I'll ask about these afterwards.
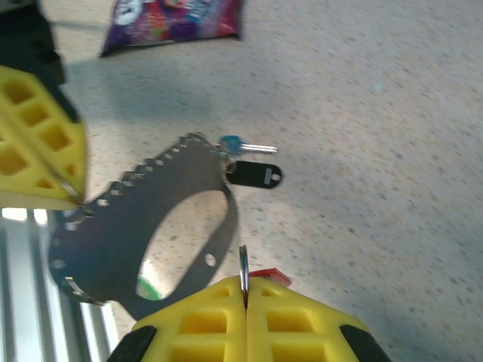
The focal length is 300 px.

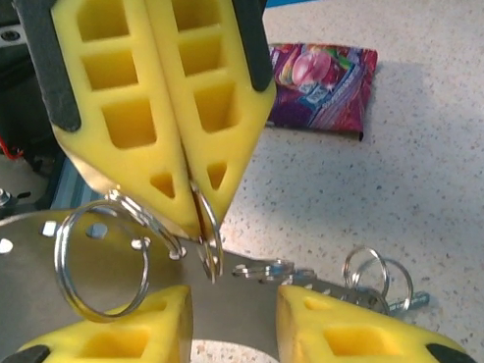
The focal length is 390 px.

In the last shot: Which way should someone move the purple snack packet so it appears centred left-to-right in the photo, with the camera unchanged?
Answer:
left
